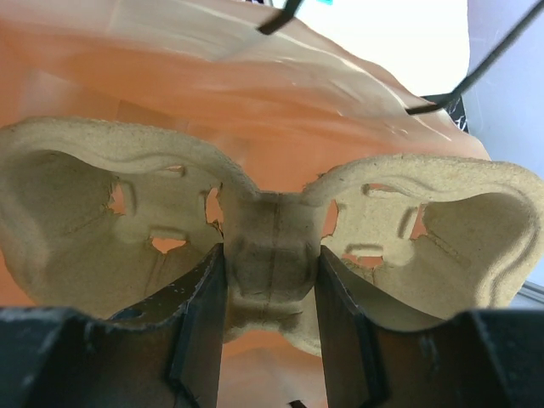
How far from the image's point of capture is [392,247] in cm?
16.1

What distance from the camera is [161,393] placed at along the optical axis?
0.200 ft

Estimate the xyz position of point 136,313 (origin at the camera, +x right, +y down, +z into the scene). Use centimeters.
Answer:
(-3.1, 2.4, 7.5)

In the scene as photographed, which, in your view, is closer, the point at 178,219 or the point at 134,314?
the point at 134,314

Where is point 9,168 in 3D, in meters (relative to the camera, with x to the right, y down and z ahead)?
(-0.088, -0.013, 0.109)

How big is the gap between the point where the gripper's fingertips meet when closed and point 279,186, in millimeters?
177

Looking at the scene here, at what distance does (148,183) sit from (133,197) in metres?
0.011

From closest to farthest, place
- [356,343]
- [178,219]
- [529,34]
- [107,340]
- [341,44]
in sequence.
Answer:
[107,340] → [356,343] → [178,219] → [341,44] → [529,34]

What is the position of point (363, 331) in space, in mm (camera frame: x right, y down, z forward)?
(17, 23, 63)

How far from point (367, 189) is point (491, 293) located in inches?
2.67

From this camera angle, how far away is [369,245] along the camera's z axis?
0.520 feet

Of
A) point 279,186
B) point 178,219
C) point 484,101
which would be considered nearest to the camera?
point 178,219

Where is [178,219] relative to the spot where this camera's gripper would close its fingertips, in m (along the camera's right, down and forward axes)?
(-0.042, -0.014, 0.003)

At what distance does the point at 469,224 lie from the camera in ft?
0.467

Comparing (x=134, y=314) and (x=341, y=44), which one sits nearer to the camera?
(x=134, y=314)

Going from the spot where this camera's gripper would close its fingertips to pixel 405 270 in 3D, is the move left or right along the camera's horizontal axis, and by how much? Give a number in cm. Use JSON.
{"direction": "right", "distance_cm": 6.7}

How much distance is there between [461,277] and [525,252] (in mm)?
27

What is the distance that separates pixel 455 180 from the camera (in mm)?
110

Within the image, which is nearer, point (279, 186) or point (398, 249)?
point (398, 249)

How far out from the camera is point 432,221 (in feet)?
0.518

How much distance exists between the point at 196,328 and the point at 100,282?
88mm

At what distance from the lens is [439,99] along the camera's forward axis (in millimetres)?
529

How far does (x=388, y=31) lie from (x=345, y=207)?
33.5 centimetres

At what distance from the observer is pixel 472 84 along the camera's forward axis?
1.790ft

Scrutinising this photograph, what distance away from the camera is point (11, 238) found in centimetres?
11.8

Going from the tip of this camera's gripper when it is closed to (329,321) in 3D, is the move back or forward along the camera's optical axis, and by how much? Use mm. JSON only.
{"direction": "back", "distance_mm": 52}

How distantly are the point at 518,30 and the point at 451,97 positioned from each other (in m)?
0.127
